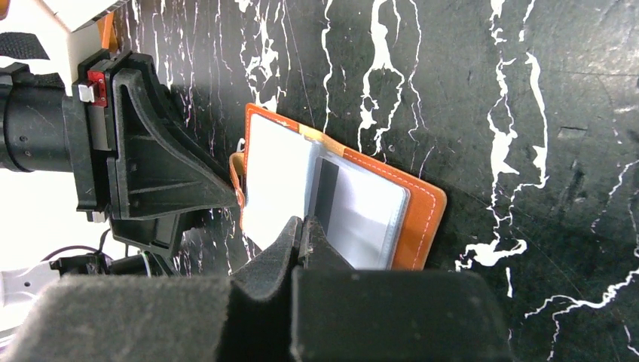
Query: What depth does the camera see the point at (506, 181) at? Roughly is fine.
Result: It's about 12 centimetres away.
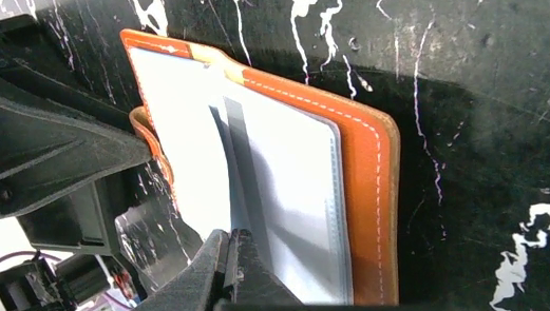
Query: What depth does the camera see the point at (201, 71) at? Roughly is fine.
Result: It's about 16 centimetres away.
